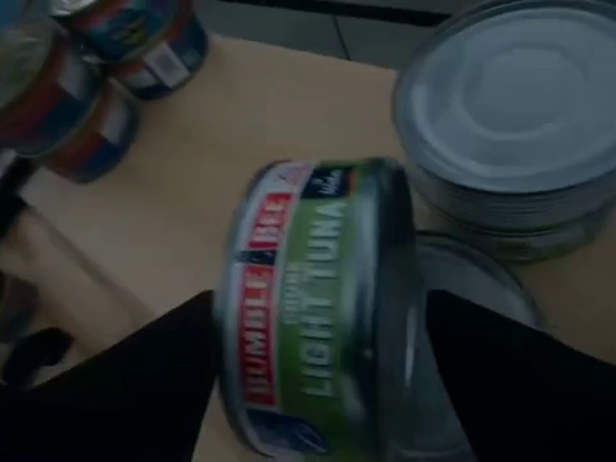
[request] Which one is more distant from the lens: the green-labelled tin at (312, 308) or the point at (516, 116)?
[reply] point at (516, 116)
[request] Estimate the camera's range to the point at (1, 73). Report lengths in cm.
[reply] 25.1
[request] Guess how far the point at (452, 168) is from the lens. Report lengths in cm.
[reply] 14.1
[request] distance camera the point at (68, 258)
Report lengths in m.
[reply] 0.495
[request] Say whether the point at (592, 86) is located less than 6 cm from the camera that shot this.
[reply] no
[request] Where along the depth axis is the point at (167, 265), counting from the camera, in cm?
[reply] 24.6
